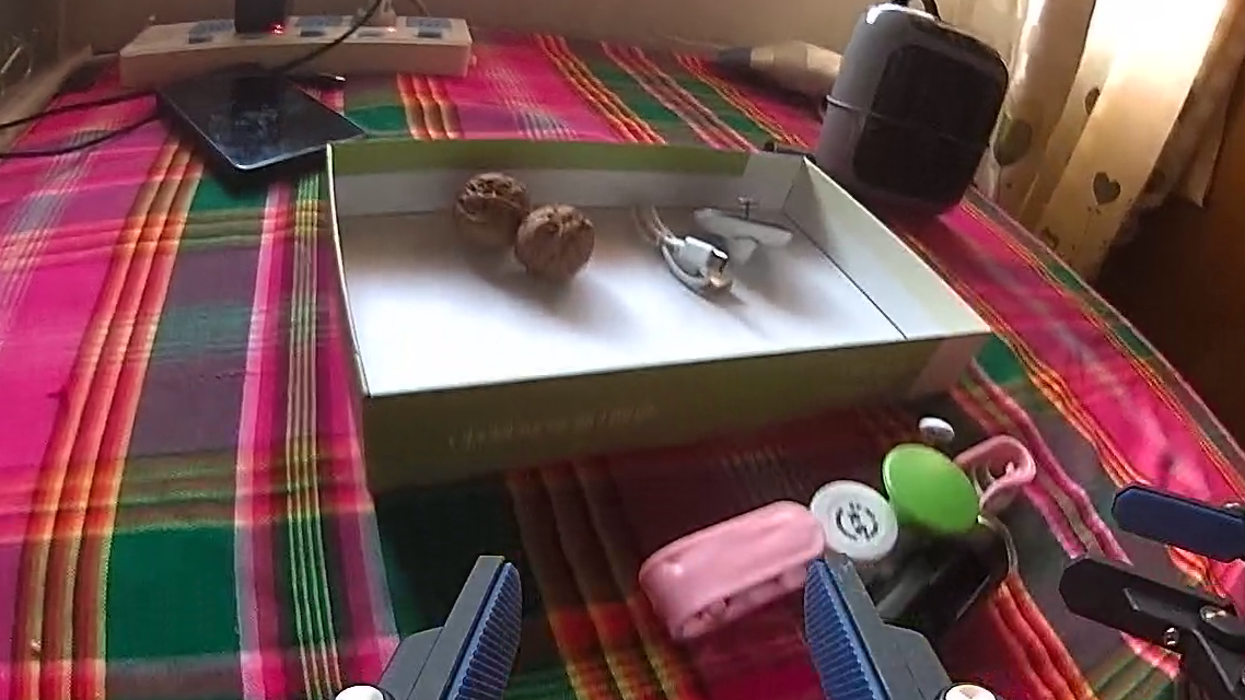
<question>Suppose the lens is sharp at the distance of the power strip. Is the pink clip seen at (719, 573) blurry from being in front of the focus or behind the focus?</question>
<answer>in front of the focus</answer>
<question>If the pink clip were turned to face the power strip, would it be facing to the right or left in the photo?</question>
<answer>left</answer>
<question>If the pink clip drifted to the left in the image, would it gain clearance from the power strip?</question>
<answer>no</answer>
<question>Ranked by vertical place in the image, with rank 1 nearest the top edge, which of the pink clip or the power strip has the higher-numbered rank?</question>
<answer>the pink clip</answer>
<question>If this photo were converted to a disparity image with closer points shown lighter, which would be darker, the pink clip or the power strip?</question>
<answer>the power strip</answer>
